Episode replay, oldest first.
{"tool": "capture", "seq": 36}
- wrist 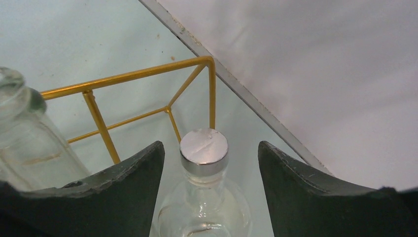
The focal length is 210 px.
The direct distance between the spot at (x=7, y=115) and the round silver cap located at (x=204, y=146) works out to 9.8 cm.
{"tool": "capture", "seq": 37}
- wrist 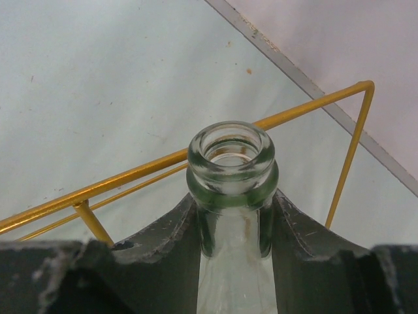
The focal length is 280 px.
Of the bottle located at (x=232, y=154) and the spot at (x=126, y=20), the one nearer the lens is the bottle located at (x=232, y=154).
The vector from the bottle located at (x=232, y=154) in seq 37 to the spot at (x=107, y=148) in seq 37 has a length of 24.4 cm.
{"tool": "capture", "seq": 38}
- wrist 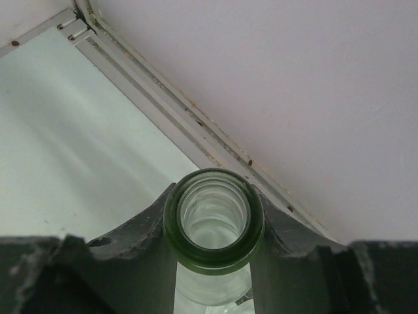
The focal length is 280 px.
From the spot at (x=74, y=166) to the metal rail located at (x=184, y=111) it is 18.9 cm.
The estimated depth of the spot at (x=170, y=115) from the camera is 45.0 cm.
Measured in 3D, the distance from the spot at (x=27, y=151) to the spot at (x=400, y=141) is 44.2 cm.
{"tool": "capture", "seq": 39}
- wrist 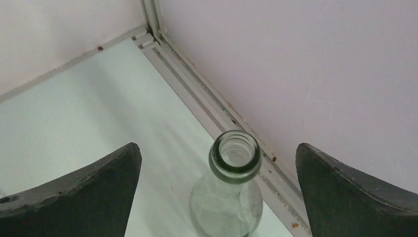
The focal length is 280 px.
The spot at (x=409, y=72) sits 22.0 cm from the camera.
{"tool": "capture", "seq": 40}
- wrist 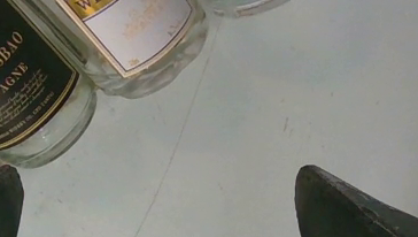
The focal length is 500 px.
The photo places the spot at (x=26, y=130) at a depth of 28.6 cm.
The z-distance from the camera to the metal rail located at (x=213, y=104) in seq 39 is 56.1 cm.
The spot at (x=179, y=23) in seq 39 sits 55.0 cm from the camera.
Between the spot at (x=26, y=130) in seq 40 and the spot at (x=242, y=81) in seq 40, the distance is 15.4 cm.
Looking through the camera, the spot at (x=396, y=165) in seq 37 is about 42.0 cm away.
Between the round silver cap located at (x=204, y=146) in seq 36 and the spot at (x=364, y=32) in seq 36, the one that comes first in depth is the round silver cap located at (x=204, y=146) in seq 36.
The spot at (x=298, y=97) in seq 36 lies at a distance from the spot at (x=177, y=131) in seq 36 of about 19.9 cm.
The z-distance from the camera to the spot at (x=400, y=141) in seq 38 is 22.6 cm.
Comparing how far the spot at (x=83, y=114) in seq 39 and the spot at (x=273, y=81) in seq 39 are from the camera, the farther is the spot at (x=83, y=114) in seq 39.
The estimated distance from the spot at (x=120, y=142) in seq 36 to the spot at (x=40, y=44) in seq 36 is 17.8 cm.
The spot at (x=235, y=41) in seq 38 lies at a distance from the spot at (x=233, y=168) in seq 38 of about 21.0 cm.
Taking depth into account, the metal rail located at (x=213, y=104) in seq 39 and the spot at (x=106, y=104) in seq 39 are 20.2 cm apart.
